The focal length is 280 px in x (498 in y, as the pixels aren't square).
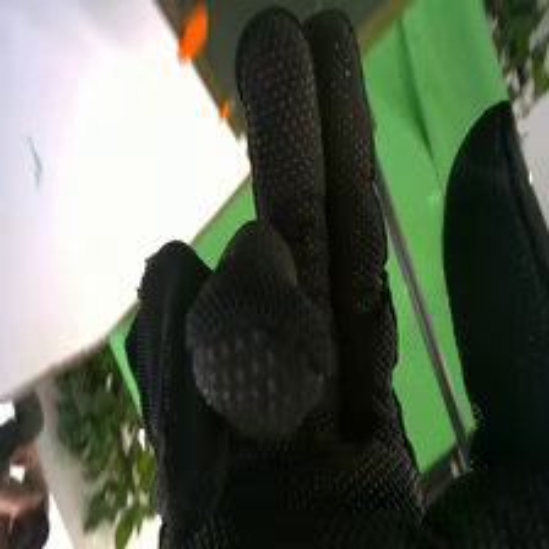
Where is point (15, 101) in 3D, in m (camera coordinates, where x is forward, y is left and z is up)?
(0.103, 0.098, 0.036)

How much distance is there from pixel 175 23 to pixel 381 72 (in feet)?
4.29

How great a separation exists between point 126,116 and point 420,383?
4.557 ft

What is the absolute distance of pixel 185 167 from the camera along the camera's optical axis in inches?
9.54

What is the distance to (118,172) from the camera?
0.18 m

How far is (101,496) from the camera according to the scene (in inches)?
101.50

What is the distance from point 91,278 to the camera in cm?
26.1

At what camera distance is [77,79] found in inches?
4.50

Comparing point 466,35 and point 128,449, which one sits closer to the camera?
point 466,35

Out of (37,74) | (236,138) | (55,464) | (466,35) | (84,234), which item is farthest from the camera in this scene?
(55,464)

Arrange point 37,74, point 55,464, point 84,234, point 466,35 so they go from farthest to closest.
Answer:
point 55,464 → point 466,35 → point 84,234 → point 37,74

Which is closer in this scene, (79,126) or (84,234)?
(79,126)

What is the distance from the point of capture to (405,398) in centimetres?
126.8

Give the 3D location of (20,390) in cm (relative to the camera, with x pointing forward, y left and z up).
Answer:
(32.9, 30.7, -8.0)

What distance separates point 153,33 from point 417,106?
138.0 cm

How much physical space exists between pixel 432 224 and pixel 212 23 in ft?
4.45

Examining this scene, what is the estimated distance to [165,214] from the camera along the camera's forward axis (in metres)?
0.28

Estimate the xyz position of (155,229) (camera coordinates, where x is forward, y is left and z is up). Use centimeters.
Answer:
(29.3, 12.9, 2.6)

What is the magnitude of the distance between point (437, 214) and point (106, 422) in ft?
9.34

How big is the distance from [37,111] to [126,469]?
3.10m

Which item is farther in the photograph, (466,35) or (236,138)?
(466,35)

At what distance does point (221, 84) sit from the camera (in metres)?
0.20

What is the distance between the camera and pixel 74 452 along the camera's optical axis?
8.188 feet
